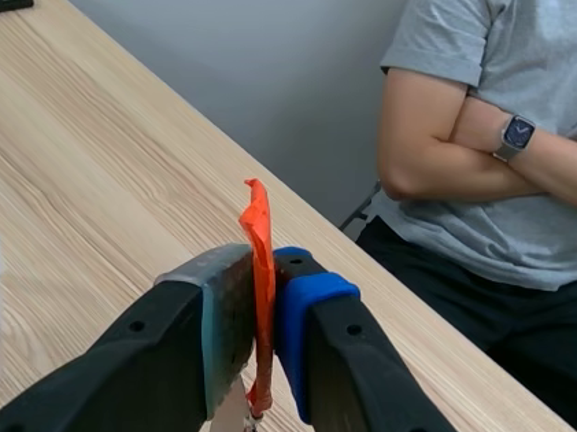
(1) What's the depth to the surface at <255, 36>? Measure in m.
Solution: approx. 0.925 m
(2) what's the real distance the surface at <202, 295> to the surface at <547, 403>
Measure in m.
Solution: approx. 0.812 m
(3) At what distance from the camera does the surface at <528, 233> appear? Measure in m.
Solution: approx. 0.784 m
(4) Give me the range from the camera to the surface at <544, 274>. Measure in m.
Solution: approx. 0.804 m
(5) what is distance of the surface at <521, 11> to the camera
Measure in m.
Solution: approx. 0.692 m
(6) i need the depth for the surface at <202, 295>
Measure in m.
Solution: approx. 0.100 m
